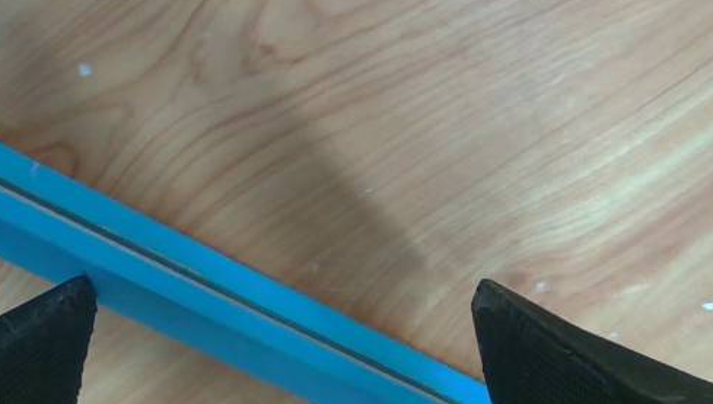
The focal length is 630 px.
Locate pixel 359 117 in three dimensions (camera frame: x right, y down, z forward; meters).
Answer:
(0.000, -0.021, 0.162)

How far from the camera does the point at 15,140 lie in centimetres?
15.1

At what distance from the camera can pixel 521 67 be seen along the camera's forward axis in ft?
0.539

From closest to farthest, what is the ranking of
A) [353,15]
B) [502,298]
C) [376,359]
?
[502,298]
[353,15]
[376,359]

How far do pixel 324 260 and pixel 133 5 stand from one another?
0.081 meters

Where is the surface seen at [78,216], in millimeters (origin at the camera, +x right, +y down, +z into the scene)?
(-70, 4, 150)

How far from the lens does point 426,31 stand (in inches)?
6.23

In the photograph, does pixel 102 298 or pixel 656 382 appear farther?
pixel 102 298

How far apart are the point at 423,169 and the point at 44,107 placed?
0.098 m

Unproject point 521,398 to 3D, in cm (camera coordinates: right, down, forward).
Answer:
(3.0, 3.6, 12.0)

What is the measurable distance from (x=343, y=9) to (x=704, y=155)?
0.104 metres

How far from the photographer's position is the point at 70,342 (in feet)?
0.412

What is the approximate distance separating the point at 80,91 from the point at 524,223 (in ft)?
0.397

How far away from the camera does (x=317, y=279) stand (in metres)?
0.173

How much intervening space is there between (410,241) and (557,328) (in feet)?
0.213

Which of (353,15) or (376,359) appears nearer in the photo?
(353,15)

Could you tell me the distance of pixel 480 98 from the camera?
6.49 inches

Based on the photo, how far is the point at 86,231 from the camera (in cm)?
15.1

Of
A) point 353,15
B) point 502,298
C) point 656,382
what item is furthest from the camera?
point 353,15

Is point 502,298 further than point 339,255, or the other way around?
point 339,255

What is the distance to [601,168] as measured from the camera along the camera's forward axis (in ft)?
0.574

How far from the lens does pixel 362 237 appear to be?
0.171 meters

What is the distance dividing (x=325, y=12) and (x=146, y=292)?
0.082m
